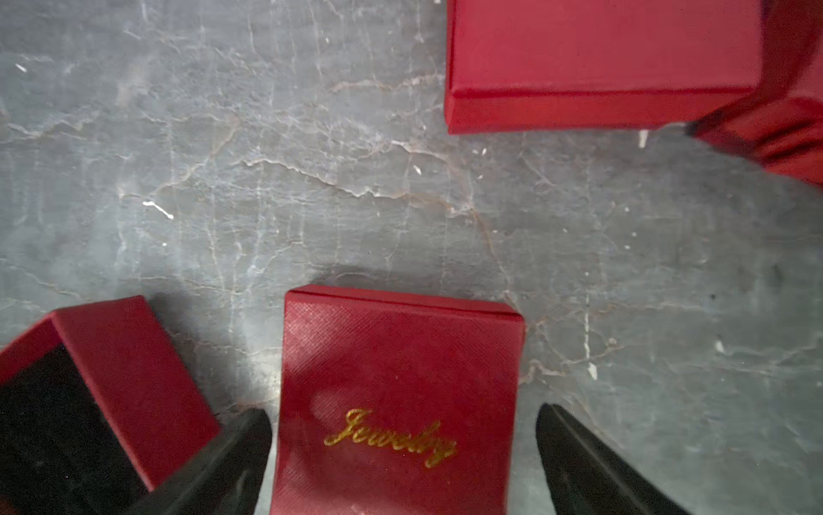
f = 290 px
- how far r the fingers from the lid at 401,348
- Roughly 2.2 cm.
